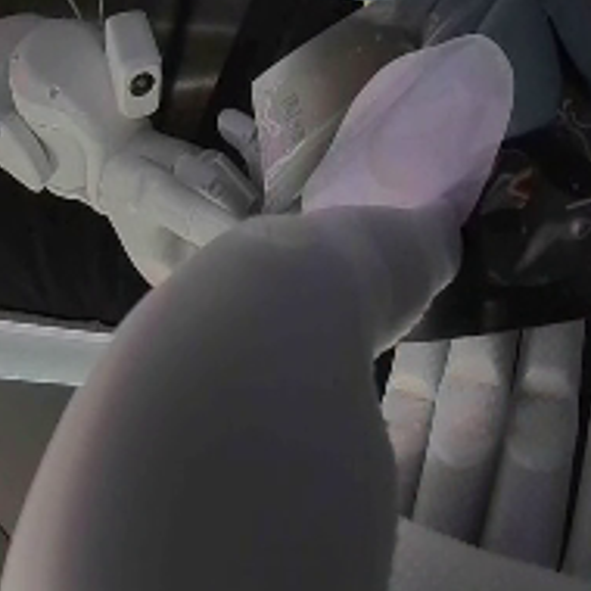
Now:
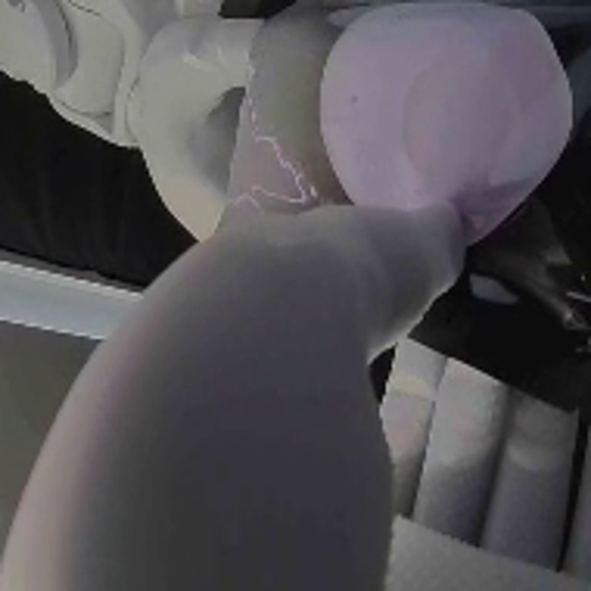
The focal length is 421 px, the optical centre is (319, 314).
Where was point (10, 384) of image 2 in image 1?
[21, 441]
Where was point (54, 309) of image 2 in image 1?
[60, 363]
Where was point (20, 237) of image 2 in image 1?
[21, 297]
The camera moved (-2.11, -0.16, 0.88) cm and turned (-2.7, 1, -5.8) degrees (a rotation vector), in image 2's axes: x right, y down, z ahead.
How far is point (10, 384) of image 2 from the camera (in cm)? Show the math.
Same point in image 1: (21, 441)
Lens distortion: too large to triangulate
Depth ≈ 130.3 cm
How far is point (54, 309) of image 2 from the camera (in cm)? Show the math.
Same point in image 1: (60, 363)
Lens distortion: too large to triangulate
Depth ≈ 150.5 cm
